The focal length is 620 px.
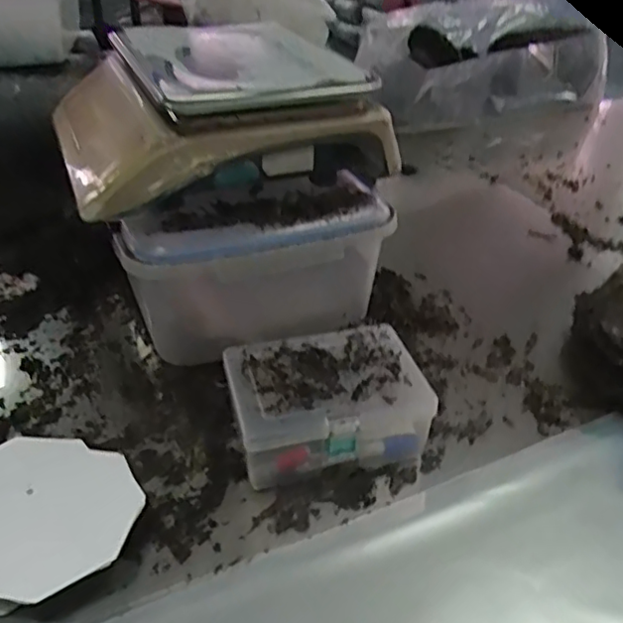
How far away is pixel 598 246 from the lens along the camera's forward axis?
966 mm

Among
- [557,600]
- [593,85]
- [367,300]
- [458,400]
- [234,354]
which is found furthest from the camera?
[593,85]

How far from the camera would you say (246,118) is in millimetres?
622

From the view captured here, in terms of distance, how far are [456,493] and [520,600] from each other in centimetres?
10.8

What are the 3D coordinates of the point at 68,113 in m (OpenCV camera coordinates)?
(-0.308, -0.251, 0.790)

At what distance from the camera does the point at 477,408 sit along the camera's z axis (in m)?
0.658

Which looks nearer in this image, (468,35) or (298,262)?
(298,262)

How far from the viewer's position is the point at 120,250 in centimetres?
65.2

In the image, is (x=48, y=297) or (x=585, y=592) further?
(x=48, y=297)

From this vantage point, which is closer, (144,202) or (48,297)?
(144,202)

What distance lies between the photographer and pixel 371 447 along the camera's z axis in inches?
23.14

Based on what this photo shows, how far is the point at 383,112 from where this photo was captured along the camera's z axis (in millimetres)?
673

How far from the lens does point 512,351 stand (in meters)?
0.741

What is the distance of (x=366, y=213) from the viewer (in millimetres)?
684

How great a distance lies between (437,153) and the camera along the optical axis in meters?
1.377

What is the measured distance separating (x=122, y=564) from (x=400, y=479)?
0.251 metres

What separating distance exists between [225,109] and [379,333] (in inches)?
10.59

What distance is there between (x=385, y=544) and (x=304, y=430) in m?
0.114

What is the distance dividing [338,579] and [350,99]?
0.461 m

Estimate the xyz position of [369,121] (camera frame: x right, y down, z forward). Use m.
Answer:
(0.062, -0.204, 0.668)

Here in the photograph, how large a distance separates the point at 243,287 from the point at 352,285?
0.138m

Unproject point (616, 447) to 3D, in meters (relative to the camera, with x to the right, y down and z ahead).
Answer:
(0.297, 0.133, 0.606)

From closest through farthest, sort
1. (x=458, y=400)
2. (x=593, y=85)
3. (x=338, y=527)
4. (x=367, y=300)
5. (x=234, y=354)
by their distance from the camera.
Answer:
(x=338, y=527) → (x=234, y=354) → (x=458, y=400) → (x=367, y=300) → (x=593, y=85)
